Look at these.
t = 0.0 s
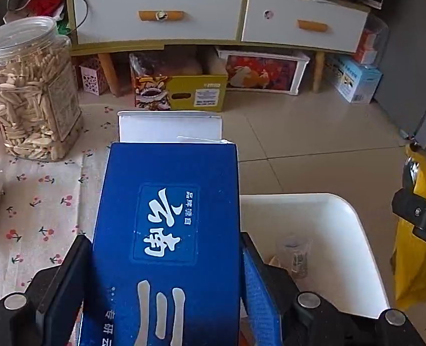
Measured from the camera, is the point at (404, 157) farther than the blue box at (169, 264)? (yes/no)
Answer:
Yes
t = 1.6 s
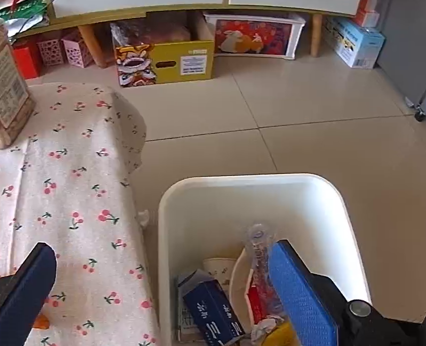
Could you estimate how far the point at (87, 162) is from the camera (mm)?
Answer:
292
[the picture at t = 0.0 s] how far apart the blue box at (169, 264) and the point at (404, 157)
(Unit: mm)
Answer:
1134
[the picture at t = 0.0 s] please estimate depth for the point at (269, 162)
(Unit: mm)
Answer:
841
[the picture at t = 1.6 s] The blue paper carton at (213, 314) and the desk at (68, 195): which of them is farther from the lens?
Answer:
blue paper carton
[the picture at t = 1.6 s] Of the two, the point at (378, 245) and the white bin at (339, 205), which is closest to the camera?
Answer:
white bin at (339, 205)
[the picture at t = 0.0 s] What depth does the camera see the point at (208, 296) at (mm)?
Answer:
98
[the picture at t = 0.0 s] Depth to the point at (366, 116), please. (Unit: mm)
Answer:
1105
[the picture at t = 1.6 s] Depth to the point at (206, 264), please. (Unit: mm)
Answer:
512
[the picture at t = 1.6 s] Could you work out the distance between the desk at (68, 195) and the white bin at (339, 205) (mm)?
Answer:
304
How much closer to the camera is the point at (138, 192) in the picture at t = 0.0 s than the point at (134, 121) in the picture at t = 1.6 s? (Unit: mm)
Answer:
341
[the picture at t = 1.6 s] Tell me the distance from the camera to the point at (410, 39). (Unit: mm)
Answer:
852
